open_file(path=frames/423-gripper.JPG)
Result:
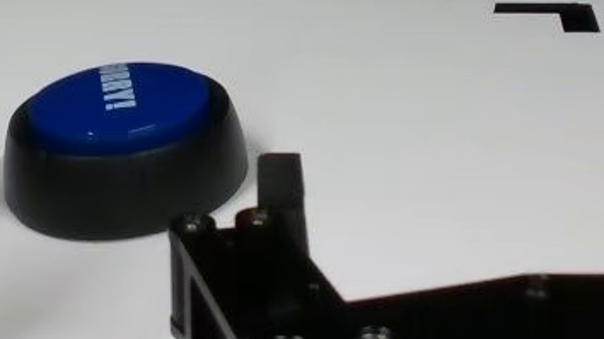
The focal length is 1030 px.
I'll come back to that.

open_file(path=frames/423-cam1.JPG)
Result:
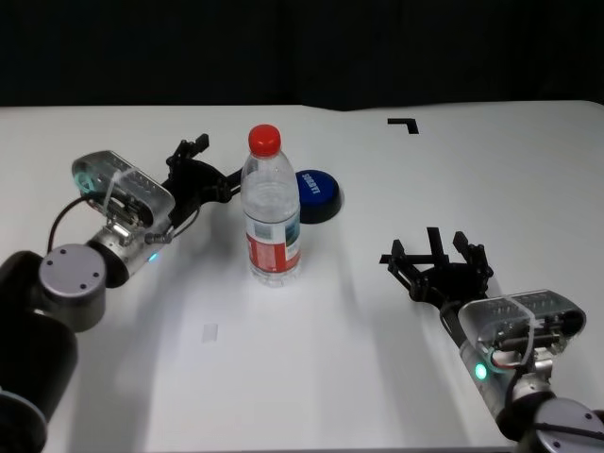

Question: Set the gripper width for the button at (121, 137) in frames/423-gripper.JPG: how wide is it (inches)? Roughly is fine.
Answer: 3 inches.

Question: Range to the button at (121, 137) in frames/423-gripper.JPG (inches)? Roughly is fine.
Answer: 13 inches.

